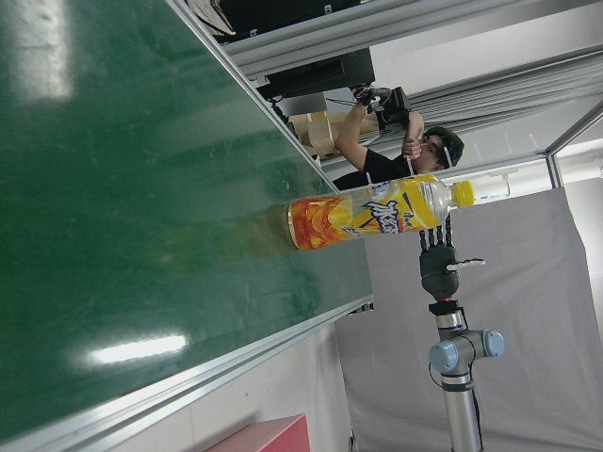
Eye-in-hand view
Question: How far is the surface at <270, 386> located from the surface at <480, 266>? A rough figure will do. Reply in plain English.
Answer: 1009mm

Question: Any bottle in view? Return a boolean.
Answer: true

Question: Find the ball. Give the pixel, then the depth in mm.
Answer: I can't spot any ball.

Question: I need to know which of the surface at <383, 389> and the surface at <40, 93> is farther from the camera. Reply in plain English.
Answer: The surface at <383, 389>, I'd say.

